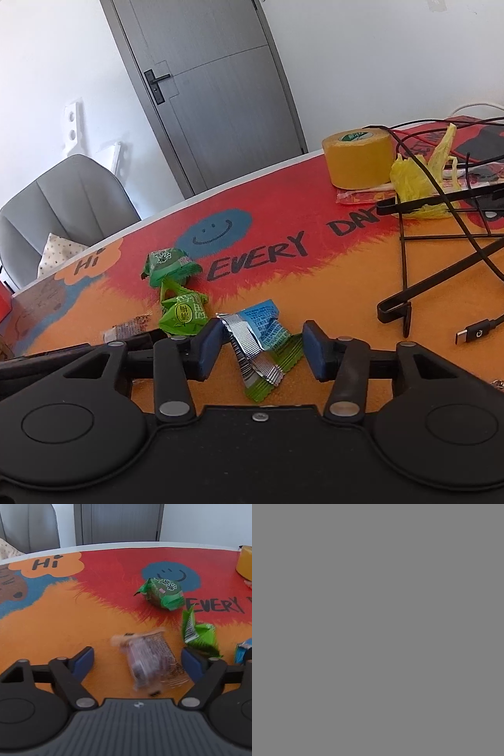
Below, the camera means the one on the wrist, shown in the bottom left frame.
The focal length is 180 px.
The round green packet near <163, 592> measures 3.3cm across.
The length of the round green packet near <163, 592> is about 5.3cm.
Between the grey chair near <7, 523> and the brown snack near <152, 660>, the one more in the foreground is the brown snack.
By my estimate, the round green packet near <163, 592> is 18.9cm from the camera.
In this photo, of the colourful table mat near <43, 628> and the crumpled green wrapper near <199, 636>, the one closer to the camera is the crumpled green wrapper.
